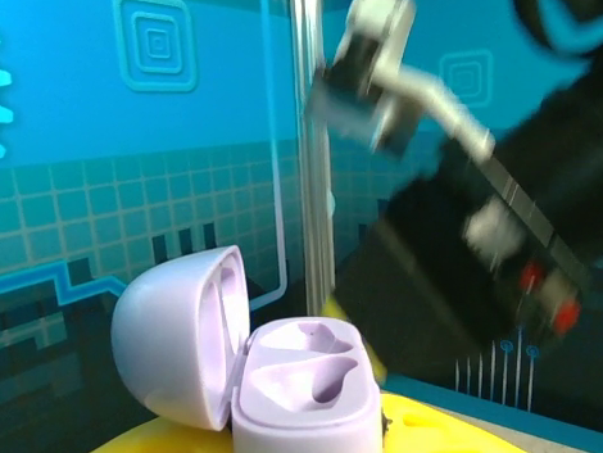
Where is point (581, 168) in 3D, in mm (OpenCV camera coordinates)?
(86, -18, 153)

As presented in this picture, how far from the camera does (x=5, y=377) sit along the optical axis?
1.684 feet

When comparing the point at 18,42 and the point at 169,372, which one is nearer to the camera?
the point at 169,372

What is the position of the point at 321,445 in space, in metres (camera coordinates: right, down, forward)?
(0.002, 0.026, 0.057)

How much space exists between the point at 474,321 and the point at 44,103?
51.7cm

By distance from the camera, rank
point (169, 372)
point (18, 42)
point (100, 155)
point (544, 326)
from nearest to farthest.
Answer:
point (169, 372) < point (544, 326) < point (18, 42) < point (100, 155)

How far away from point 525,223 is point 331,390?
0.096 meters

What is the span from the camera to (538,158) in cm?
15.9

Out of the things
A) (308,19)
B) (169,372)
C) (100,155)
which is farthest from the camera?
(308,19)

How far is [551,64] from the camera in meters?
0.624

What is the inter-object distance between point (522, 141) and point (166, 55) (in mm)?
567

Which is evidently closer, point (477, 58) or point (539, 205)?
point (539, 205)

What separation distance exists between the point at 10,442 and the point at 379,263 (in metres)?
0.529

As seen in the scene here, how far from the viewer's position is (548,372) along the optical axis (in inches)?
27.45

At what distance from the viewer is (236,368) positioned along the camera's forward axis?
0.241ft

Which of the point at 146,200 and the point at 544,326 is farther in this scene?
the point at 146,200

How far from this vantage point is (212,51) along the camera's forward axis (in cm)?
69.9

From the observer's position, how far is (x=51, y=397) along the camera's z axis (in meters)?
0.552

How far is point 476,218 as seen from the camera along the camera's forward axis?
0.151 m

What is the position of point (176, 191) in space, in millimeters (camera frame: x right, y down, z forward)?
(-167, -46, 670)

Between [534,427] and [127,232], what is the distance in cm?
60.7

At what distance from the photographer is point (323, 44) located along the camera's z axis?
32.29 inches

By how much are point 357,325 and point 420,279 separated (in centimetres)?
2.9
